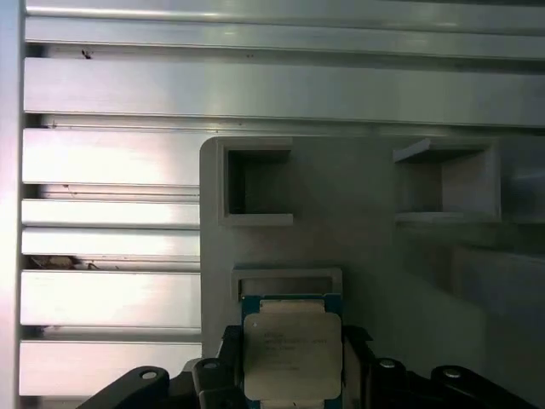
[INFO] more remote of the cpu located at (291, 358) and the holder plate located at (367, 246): holder plate
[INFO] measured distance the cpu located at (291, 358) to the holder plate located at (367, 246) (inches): 2.9
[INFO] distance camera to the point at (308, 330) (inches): 5.8
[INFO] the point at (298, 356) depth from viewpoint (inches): 5.8
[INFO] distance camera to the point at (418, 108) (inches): 7.6
